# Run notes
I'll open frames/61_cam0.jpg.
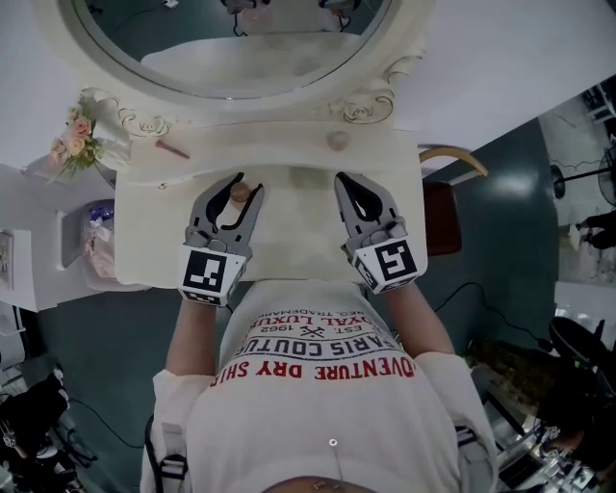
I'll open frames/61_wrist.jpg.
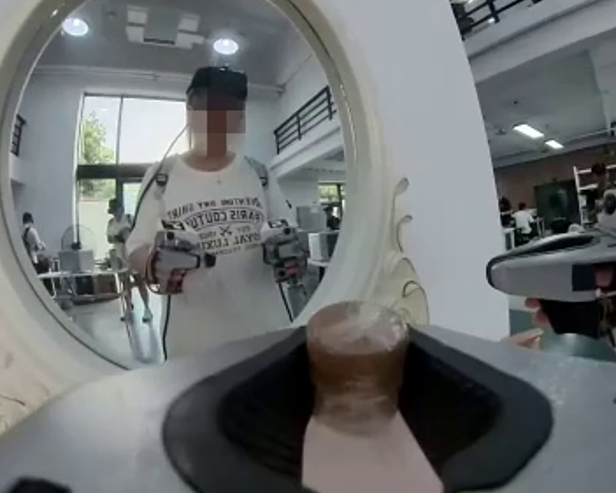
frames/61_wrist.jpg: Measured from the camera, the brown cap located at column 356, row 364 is eight centimetres away.
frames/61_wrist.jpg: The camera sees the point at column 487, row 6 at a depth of one hundred seventy-three centimetres.
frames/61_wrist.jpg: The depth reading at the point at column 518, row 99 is two hundred fifty-one centimetres.
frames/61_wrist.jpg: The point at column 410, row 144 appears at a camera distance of forty-five centimetres.
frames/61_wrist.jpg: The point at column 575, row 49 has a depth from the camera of one hundred twenty-one centimetres.
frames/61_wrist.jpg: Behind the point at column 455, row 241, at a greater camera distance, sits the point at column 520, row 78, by one hundred thirty-nine centimetres.
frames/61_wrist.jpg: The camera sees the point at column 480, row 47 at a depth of one hundred eighty-three centimetres.
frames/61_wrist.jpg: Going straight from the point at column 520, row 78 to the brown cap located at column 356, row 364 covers three hundred forty-one centimetres.
